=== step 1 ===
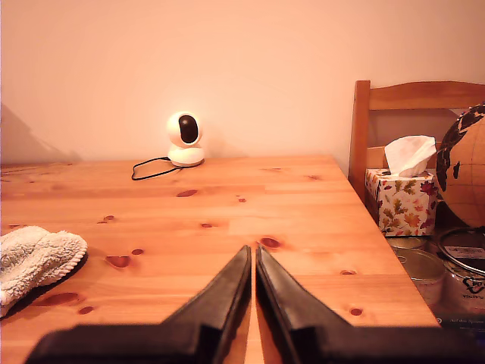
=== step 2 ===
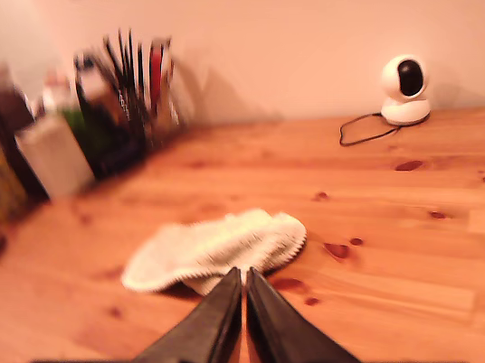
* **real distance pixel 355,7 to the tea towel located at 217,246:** 53.8 centimeters
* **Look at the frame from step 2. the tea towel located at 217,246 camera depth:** 48.3 centimeters
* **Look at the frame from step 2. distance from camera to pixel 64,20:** 109.1 centimeters
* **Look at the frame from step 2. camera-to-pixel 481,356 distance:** 34.7 centimeters
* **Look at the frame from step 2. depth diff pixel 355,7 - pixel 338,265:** 27.5 centimeters
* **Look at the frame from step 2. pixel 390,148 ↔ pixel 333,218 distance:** 20.4 centimeters
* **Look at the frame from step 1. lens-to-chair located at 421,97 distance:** 77.6 centimeters
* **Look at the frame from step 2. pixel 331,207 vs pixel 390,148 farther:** Pixel 390,148
